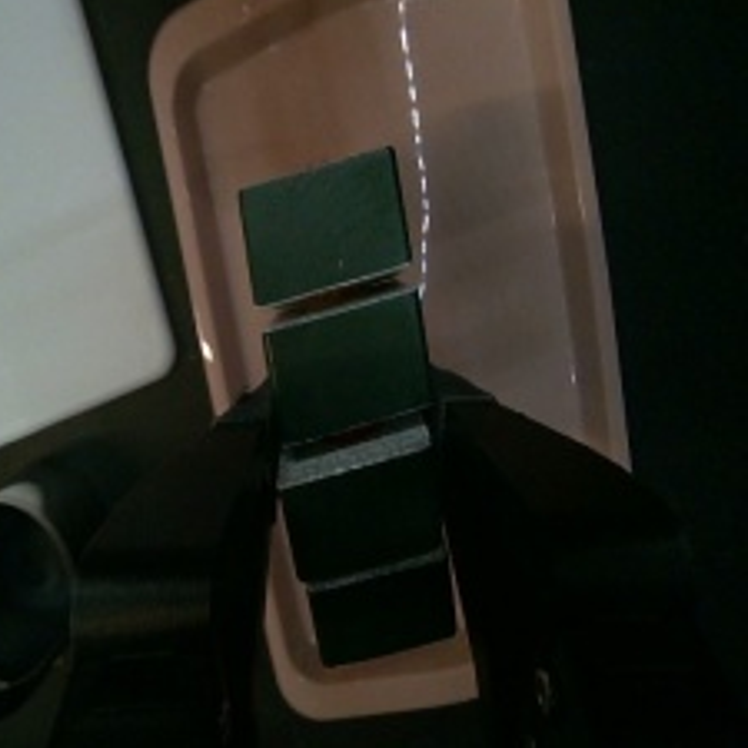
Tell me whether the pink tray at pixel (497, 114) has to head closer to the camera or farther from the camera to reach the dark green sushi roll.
closer
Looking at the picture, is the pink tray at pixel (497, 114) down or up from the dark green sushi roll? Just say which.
up
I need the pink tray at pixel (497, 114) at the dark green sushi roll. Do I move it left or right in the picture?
left
